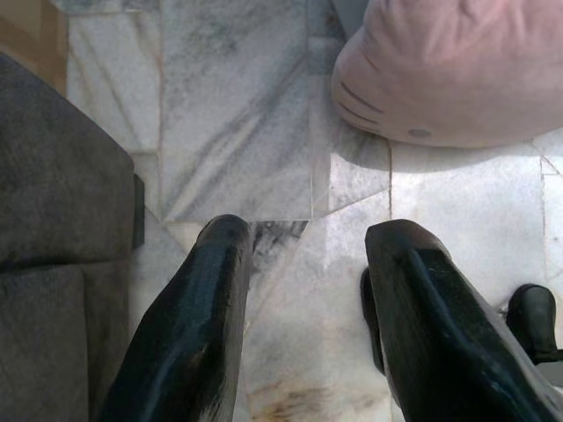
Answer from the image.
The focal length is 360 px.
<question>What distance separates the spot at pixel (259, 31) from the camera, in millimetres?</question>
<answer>681mm</answer>
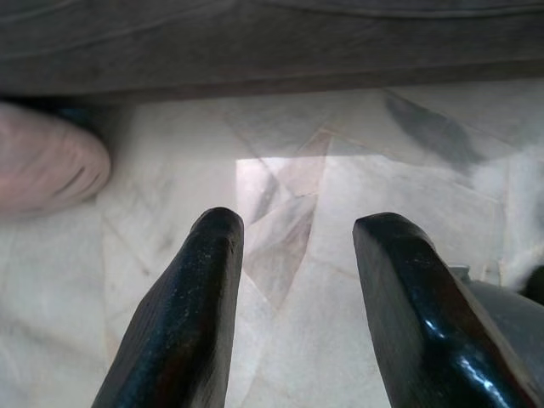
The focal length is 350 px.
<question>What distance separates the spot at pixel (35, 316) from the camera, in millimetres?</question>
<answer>727mm</answer>
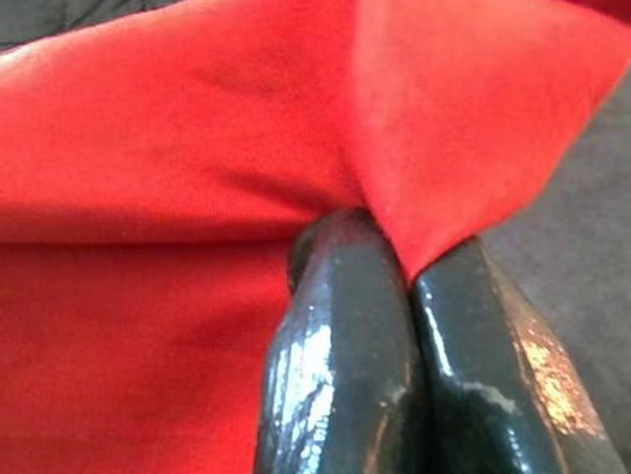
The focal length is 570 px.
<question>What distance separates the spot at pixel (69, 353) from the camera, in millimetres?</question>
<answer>114mm</answer>
